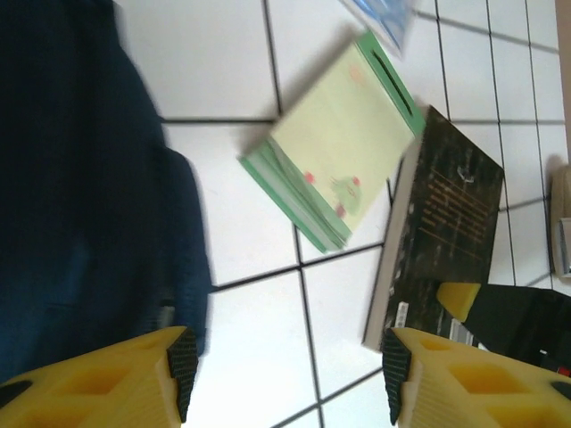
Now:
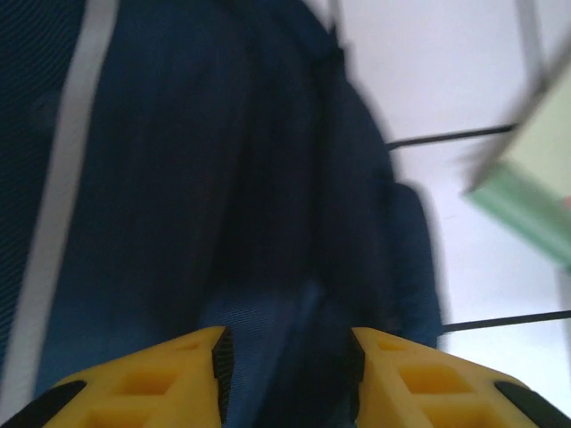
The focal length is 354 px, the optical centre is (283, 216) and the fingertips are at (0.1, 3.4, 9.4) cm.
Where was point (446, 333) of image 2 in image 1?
[210, 293]
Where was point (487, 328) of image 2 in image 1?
[242, 287]
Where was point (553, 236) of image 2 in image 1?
[294, 203]
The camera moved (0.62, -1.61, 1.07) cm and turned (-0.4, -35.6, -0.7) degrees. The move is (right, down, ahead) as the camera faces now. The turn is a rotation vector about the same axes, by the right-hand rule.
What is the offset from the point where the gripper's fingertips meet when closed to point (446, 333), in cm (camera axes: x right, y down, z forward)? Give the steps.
In image 1: (210, 293)
Lens distortion: small
Without the rotation = (210, 293) rotated by (0.4, 35.6, 0.7) degrees = (439, 296)
Shift in y = 296 - 333 = -37 px
Pixels from centre = 296 - 216 = 80 px
Depth = (focal length * move down - pixels from centre * move ahead) / shift = (354 * (-1.61) - 80 * 1.07) / (-37) = (-569.94 - 85.6) / (-37) = -655.54 / (-37) = 17.7 cm
Right of the camera ≈ 8.2 cm
Down from the camera ≈ 6.0 cm
From the fingertips = (right, down, depth) - fingertips = (8.2, 6.0, 17.7) - (0.1, 3.4, 9.4) = (8.1, 2.6, 8.3) cm
Between the fingers? no
